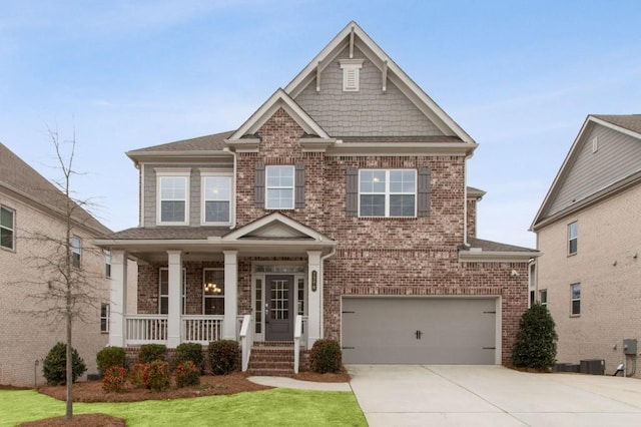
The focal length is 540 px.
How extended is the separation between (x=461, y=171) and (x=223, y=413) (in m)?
11.3

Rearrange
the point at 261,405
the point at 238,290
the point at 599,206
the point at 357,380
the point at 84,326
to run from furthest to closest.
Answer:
the point at 84,326 > the point at 599,206 > the point at 238,290 > the point at 357,380 > the point at 261,405

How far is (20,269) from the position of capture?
63.9 ft

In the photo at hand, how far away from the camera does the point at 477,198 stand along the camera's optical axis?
20297 millimetres

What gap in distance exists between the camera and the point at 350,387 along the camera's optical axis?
12.8m

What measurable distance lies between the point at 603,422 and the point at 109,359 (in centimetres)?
1186

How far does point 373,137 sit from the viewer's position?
59.9 ft

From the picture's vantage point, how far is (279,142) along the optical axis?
1714 centimetres

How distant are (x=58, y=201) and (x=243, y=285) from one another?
9.88 metres

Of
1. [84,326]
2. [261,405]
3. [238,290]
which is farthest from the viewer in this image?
[84,326]

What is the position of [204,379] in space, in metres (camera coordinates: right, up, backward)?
(-2.91, -4.17, -13.63)

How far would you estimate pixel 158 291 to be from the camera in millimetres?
17828

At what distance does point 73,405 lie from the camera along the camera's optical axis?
36.0 ft

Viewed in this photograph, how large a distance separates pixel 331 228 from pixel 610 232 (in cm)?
1033

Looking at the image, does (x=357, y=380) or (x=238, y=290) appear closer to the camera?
(x=357, y=380)

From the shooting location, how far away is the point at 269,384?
42.2 feet

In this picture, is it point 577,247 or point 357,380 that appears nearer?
point 357,380

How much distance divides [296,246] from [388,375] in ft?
14.4

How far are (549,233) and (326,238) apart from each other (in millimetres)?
15001

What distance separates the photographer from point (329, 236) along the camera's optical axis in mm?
17406

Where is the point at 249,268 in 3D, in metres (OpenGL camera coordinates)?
(-2.23, -1.73, -17.12)

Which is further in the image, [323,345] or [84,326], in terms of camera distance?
[84,326]

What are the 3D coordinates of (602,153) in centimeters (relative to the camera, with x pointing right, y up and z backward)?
(1095, 231, -2103)
